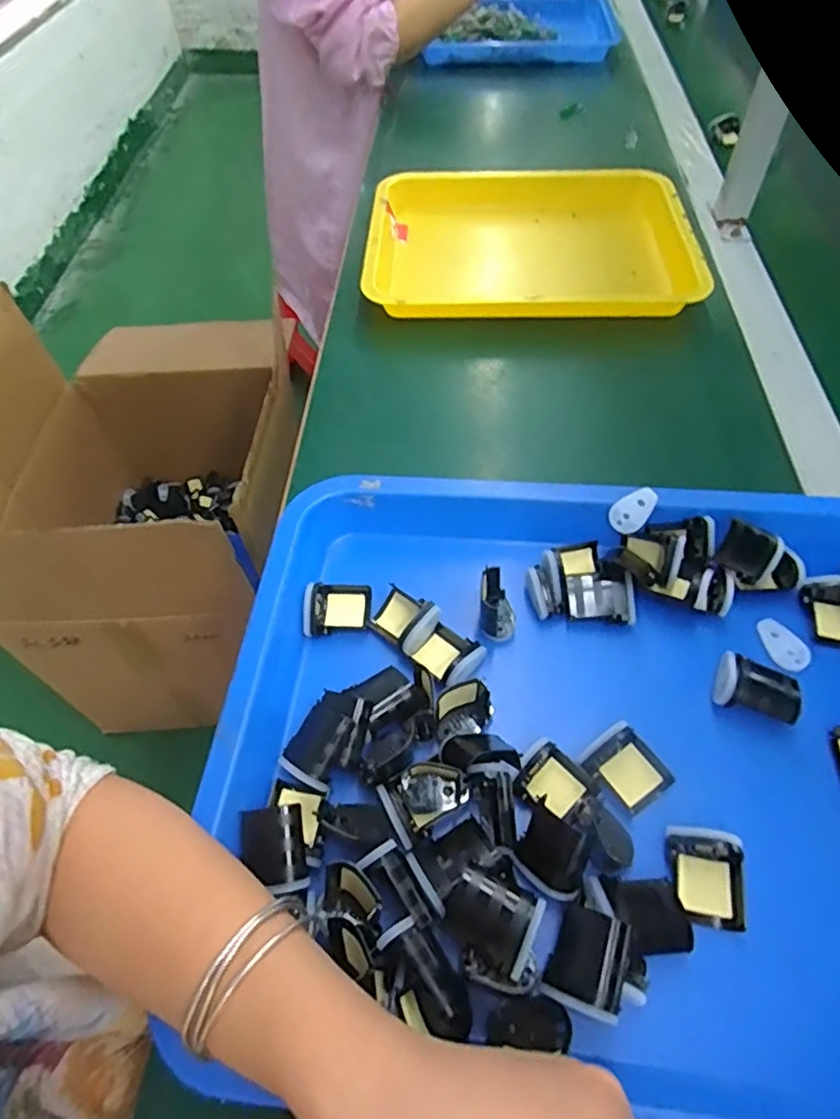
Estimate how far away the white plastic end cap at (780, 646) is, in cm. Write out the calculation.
Edges: (756, 625), (807, 667)
Real size ≈ 4.2 cm
Size in pixels = √((807 − 756)² + (667 − 625)²) = 66 px
Focal length ≈ 620 px
Depth = focal length × real size ÷ size in pixels = 620 × 4.2 ÷ 66 = 39.5 cm
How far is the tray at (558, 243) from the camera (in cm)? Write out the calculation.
Edges: (361, 267), (707, 263)
Real size ≈ 37.3 cm
Size in pixels = √((707 − 361)² + (267 − 263)²) = 346 px
Depth = focal length × real size ÷ size in pixels = 620 × 37.3 ÷ 346 = 66.8 cm
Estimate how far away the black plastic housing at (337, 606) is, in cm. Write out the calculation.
Edges: (302, 609), (370, 609)
Real size ≈ 4.5 cm
Size in pixels = 370 − 302 = 68 px
Depth = focal length × real size ÷ size in pixels = 620 × 4.5 ÷ 68 = 41.0 cm
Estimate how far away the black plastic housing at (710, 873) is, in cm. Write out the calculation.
Edges: (704, 828), (704, 925)
Real size ≈ 4.9 cm
Size in pixels = 925 − 828 = 97 px
Depth = focal length × real size ÷ size in pixels = 620 × 4.9 ÷ 97 = 31.3 cm
